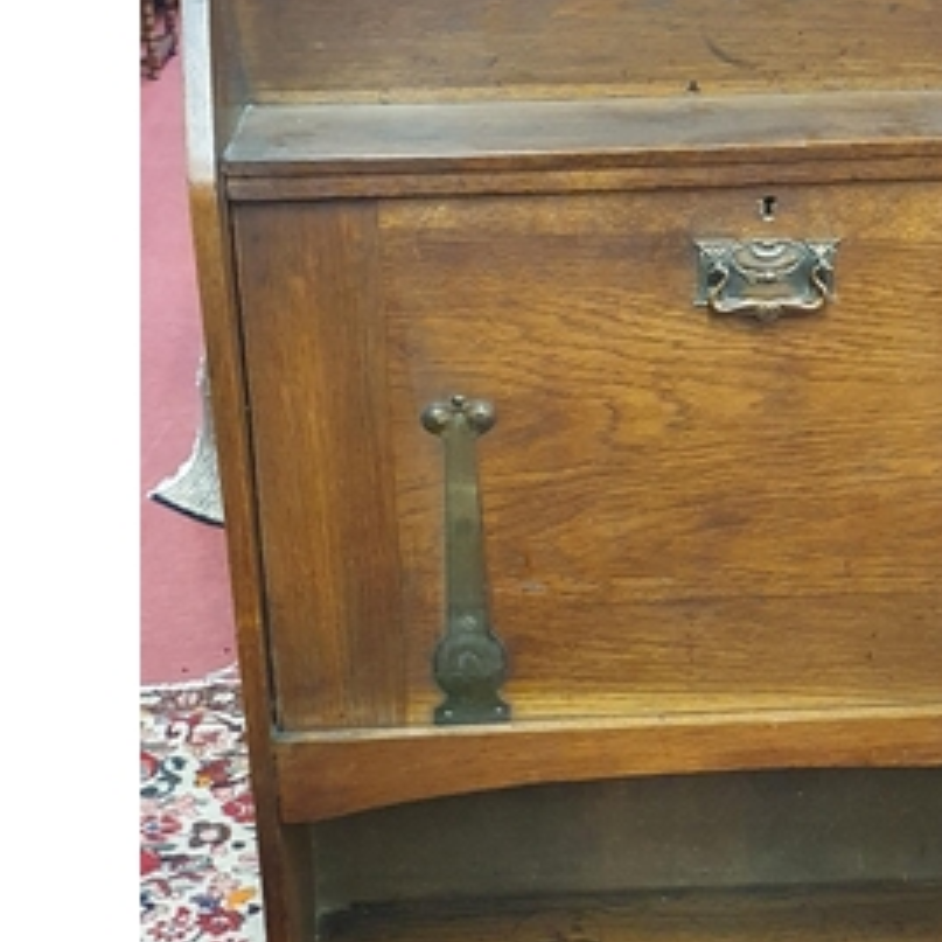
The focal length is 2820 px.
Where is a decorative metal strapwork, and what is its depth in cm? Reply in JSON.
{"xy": [467, 576], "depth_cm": 198.3}
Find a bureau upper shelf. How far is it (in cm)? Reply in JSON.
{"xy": [761, 134], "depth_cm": 190.1}
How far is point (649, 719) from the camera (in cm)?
204.6
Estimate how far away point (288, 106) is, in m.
2.016
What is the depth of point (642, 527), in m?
1.990
